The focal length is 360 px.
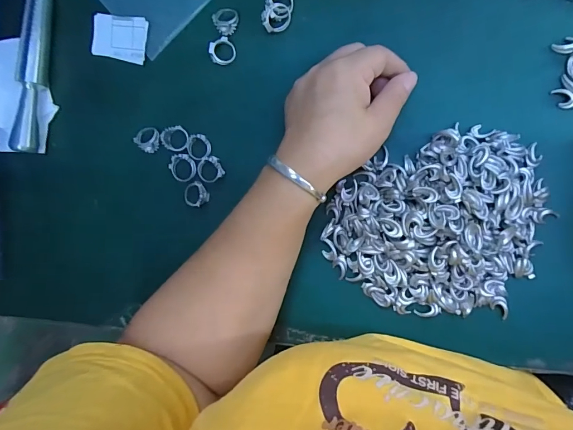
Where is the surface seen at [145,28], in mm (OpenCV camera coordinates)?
(-122, -163, 320)

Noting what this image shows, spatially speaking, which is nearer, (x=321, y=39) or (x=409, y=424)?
(x=409, y=424)

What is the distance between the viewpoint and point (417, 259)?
269mm

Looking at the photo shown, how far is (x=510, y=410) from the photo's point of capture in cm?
19.6

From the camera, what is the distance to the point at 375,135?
9.66 inches

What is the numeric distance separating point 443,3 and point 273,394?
0.31 meters

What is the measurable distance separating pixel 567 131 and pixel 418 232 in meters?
0.14

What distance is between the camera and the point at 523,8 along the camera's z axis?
263 mm

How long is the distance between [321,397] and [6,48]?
1.275 ft

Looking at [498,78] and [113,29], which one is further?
[113,29]

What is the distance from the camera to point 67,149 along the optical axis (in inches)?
14.02

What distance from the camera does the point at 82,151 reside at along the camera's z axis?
13.93 inches

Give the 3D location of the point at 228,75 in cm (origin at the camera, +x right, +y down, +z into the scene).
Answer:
(-4.9, -12.1, 31.3)

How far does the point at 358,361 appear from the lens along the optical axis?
21.2 centimetres

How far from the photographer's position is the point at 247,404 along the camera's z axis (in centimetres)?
18.0

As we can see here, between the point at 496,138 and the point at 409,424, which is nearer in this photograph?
the point at 409,424

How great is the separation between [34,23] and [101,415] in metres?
0.33

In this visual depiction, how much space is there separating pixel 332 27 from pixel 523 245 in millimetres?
232

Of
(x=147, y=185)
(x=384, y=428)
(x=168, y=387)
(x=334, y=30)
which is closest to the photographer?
(x=384, y=428)

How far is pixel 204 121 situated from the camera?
1.052ft

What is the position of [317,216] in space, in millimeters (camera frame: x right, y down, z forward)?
(27, 1, 305)

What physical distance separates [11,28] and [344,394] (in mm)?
419

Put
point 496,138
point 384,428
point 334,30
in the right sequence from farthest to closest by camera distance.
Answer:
1. point 334,30
2. point 496,138
3. point 384,428
